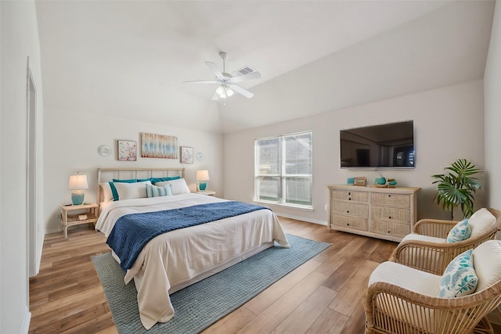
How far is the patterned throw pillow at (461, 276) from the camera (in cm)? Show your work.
Opposite edges: (465, 251), (465, 295)
True span: about 24.4 cm
Span in pixels = 295 - 251 = 44 px
Focal length: about 210 px
Distance from the camera = focal length * true span / span in pixels = 210 * 24.4 / 44 = 116.5 cm
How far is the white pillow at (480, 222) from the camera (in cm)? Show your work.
Opposite edges: (470, 236), (496, 217)
True span: about 27.4 cm
Span in pixels = sqrt((496 - 470)^2 + (236 - 217)^2) = 32 px
Distance from the camera = focal length * true span / span in pixels = 210 * 27.4 / 32 = 179.8 cm
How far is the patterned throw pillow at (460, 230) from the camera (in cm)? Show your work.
Opposite edges: (447, 234), (471, 234)
True span: about 20.4 cm
Span in pixels = 471 - 447 = 24 px
Distance from the camera = focal length * true span / span in pixels = 210 * 20.4 / 24 = 178.5 cm
